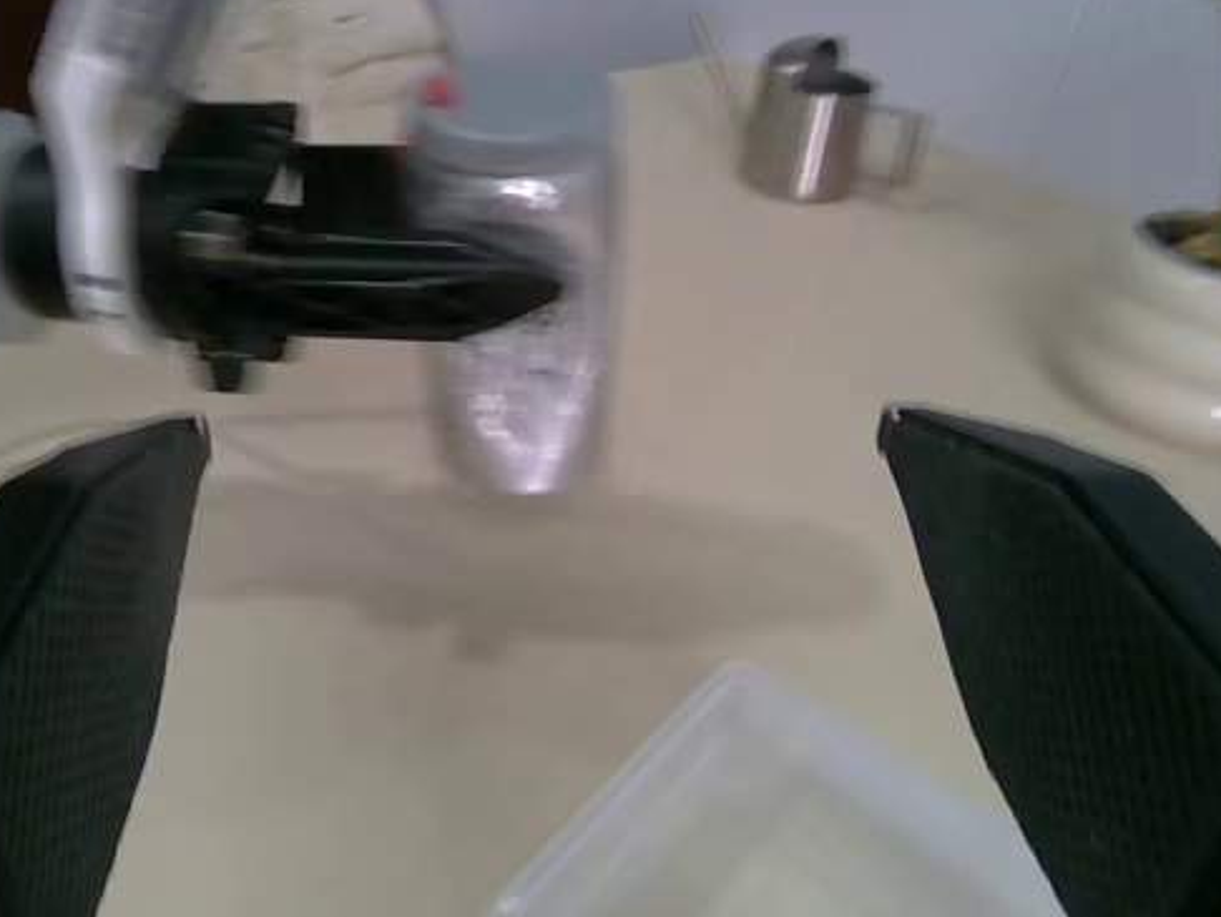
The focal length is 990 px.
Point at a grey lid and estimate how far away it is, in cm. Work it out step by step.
Location: (556, 129)
Opposite edges: (418, 118), (611, 118)
Size in the image = 611 - 418 = 193 px
Real size ≈ 4.6 cm
Depth = focal length * real size / size in the image = 990 * 4.6 / 193 = 23.6 cm
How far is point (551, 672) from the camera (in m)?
0.301
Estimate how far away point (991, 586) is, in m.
0.083
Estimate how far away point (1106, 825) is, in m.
0.068
